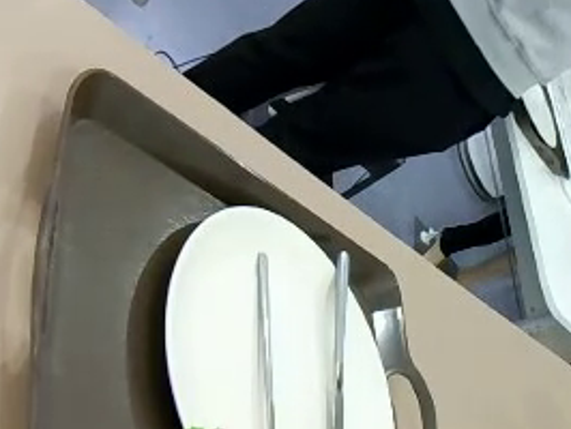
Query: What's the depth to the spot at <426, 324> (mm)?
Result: 801 mm
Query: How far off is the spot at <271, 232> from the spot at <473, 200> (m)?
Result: 2.898 m
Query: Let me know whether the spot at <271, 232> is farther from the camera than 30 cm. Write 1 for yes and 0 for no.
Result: 1
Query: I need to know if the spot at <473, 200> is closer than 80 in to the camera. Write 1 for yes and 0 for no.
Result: 0
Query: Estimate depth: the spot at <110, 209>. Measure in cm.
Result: 47.9 cm
